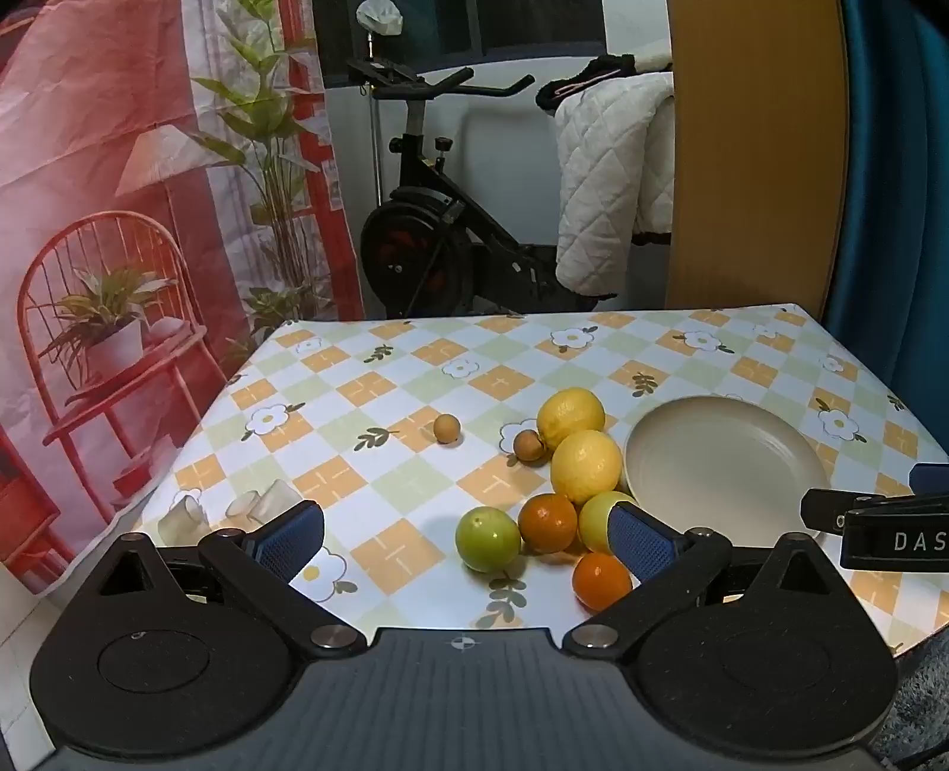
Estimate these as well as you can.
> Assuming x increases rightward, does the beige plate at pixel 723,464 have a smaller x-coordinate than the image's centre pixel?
No
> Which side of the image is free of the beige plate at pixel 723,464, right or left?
Left
